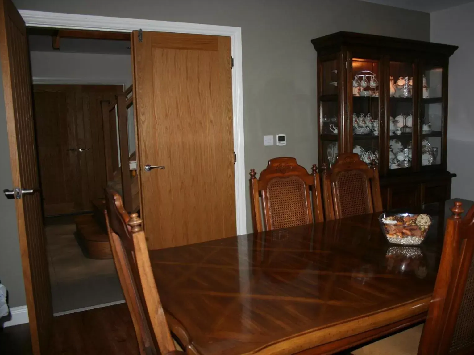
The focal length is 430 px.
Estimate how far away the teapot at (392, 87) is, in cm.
396.8
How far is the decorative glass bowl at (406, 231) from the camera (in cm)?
190.5
